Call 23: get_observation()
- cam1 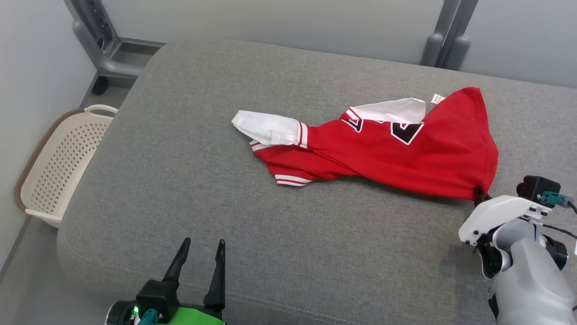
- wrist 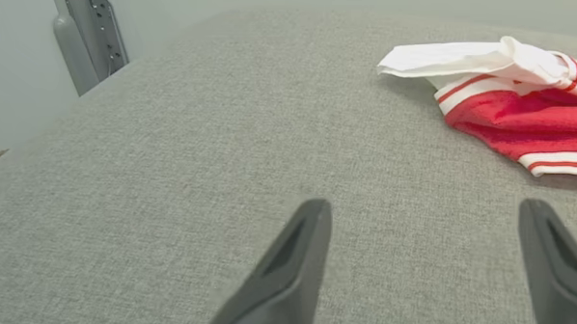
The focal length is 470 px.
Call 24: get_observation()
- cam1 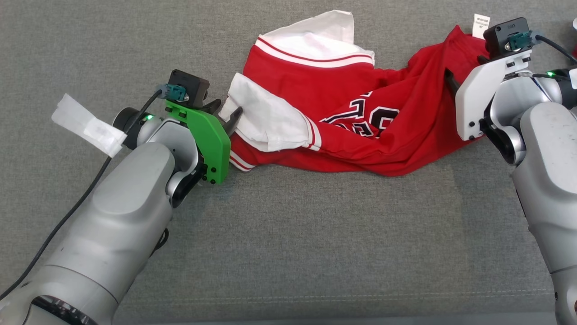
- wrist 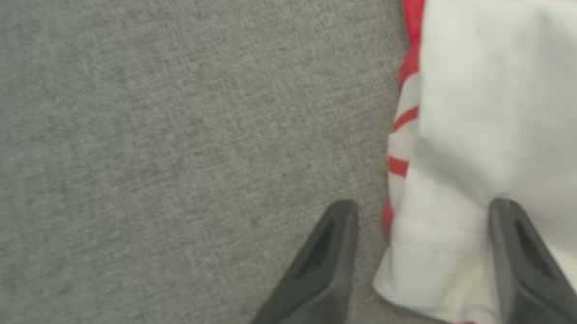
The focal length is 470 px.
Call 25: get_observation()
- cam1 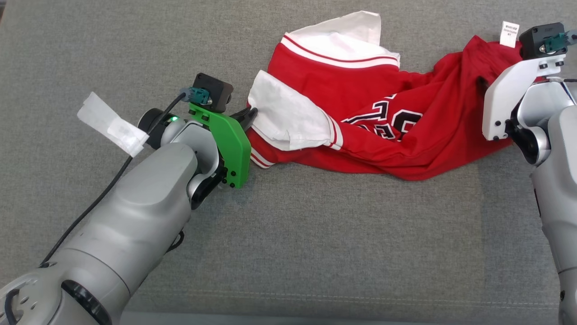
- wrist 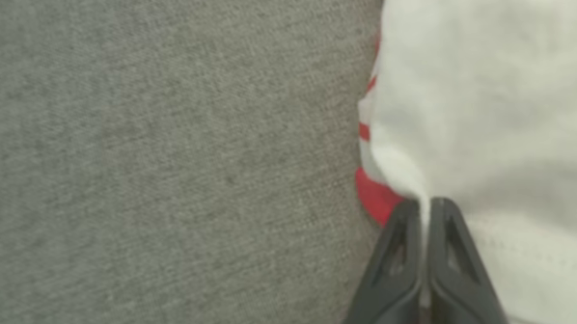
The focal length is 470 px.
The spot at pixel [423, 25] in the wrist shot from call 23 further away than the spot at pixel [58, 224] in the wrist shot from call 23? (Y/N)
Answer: Y.
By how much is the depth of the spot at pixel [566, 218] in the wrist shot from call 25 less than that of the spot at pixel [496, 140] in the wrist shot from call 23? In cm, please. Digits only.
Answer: 19.0
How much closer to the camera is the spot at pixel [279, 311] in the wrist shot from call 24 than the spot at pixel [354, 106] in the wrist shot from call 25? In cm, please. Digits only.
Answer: 3.8
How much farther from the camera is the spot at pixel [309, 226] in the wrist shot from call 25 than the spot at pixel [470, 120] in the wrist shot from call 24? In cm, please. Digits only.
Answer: 2.1
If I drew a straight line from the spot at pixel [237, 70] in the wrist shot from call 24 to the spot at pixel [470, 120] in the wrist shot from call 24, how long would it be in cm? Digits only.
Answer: 6.6
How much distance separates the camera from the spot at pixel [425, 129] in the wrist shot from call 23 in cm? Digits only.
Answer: 29.9
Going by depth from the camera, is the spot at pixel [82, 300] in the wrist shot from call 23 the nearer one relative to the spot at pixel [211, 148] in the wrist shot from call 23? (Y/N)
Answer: Y.
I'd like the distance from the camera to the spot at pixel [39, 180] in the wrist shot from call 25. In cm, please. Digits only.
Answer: 12.3
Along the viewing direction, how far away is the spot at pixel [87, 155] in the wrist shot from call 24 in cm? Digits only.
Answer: 12.8
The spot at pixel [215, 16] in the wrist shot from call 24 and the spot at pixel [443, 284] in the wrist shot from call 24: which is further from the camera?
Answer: spot at pixel [215, 16] in the wrist shot from call 24
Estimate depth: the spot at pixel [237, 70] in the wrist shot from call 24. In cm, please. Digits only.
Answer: 13.1
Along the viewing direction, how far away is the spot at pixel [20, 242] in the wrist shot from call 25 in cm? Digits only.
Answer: 11.8
